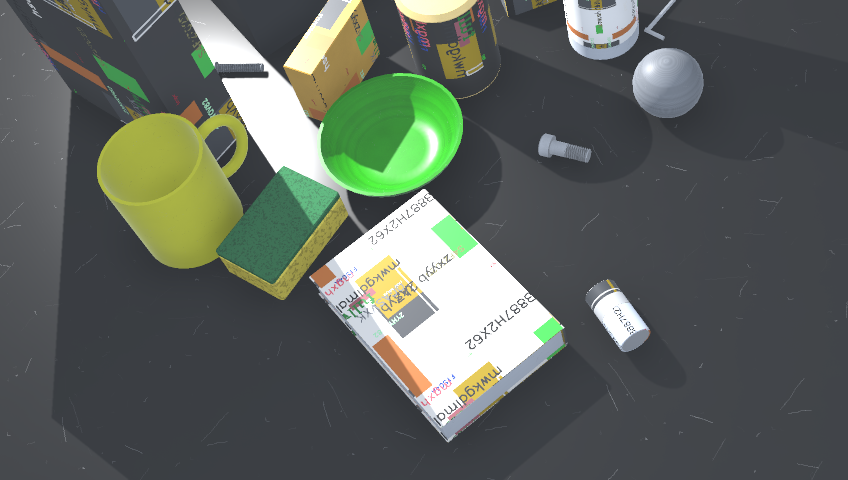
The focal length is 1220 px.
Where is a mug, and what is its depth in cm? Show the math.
Position in the image: (158, 170)
Opposite edges: (170, 266), (173, 114)
Span in pixels = sqrt((173 - 170)**2 + (266 - 114)**2) = 152 px
Physical span ~ 12.9 cm
Depth = focal length * physical span / span in pixels = 1220 * 12.9 / 152 = 103.5 cm
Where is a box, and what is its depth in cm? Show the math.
Position in the image: (332, 56)
Opposite edges: (301, 104), (365, 11)
Span in pixels = sqrt((365 - 301)**2 + (104 - 11)**2) = 113 px
Physical span ~ 9.8 cm
Depth = focal length * physical span / span in pixels = 1220 * 9.8 / 113 = 105.8 cm
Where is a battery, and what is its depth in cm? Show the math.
Position in the image: (617, 315)
Opposite edges: (595, 285), (639, 345)
Span in pixels = sqrt((639 - 595)**2 + (345 - 285)**2) = 74 px
Physical span ~ 5.5 cm
Depth = focal length * physical span / span in pixels = 1220 * 5.5 / 74 = 90.7 cm
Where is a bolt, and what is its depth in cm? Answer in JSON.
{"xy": [238, 67], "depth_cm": 112.0}
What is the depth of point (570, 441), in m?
0.884
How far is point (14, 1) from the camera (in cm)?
103.5
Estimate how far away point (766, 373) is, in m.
0.881
